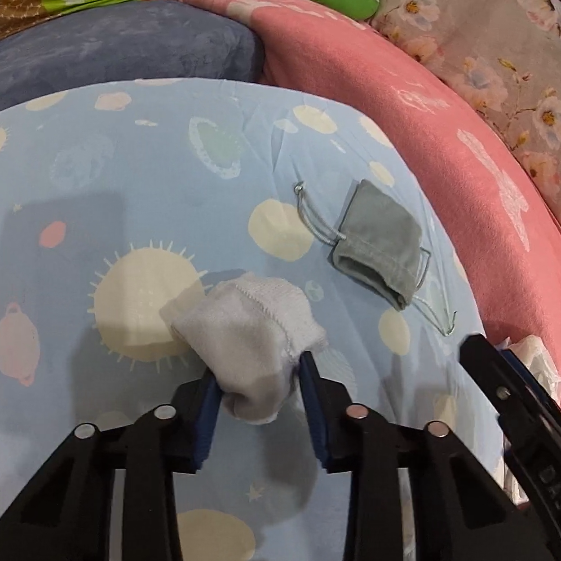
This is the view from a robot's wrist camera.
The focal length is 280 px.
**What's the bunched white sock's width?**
5.1 cm

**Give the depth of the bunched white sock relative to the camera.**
11.1 cm

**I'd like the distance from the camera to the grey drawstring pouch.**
18.3 cm

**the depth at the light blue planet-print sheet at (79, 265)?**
12.9 cm

